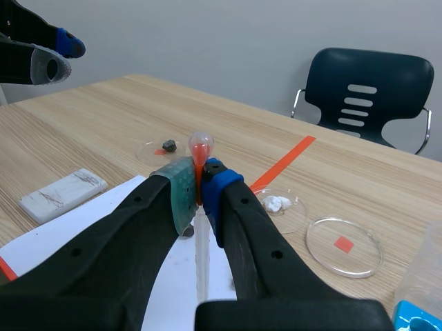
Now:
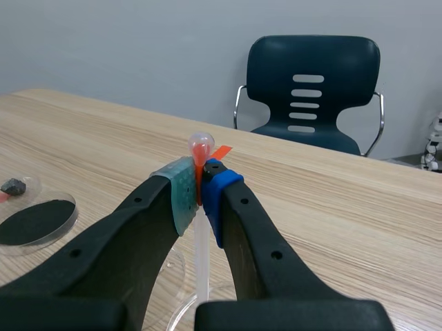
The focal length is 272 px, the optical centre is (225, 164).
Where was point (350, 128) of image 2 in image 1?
[394, 138]
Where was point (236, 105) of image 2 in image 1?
[294, 106]
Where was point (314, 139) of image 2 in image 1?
hidden
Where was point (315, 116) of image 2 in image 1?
[362, 124]
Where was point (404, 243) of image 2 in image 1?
out of view
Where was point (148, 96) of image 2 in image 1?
[216, 90]
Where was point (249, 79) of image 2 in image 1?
[309, 84]
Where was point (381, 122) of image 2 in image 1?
[426, 135]
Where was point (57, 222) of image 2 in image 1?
hidden
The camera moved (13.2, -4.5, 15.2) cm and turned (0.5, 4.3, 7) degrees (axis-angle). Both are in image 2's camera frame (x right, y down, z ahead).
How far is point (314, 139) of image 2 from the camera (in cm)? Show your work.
Same point in image 1: hidden, so can't triangulate
Depth ≈ 105.7 cm
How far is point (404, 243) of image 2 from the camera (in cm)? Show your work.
Same point in image 1: out of view, so can't triangulate
Depth ≈ 27.1 cm
